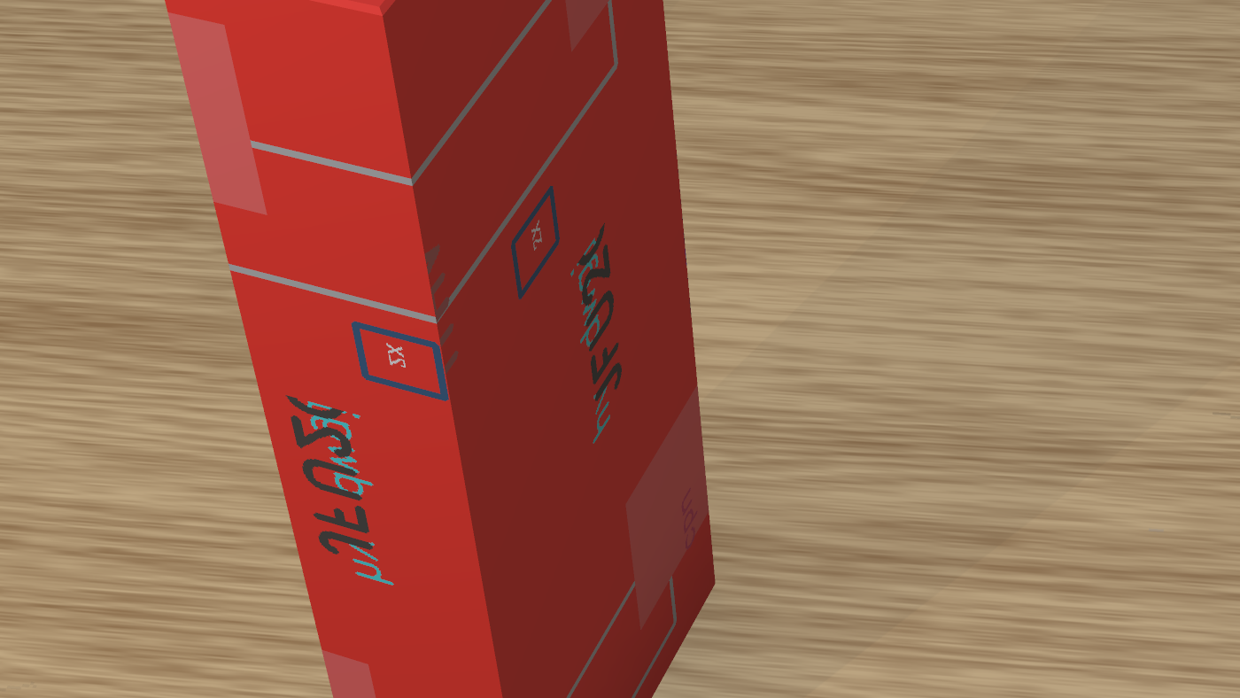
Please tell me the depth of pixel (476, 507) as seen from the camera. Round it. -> It's 18 inches away.
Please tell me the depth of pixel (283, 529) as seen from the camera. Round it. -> It's 23 inches away.
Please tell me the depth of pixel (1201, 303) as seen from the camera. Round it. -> It's 24 inches away.
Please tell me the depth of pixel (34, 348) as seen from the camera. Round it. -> It's 25 inches away.
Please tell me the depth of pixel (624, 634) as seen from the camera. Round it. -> It's 21 inches away.
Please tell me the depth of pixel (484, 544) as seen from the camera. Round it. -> It's 18 inches away.
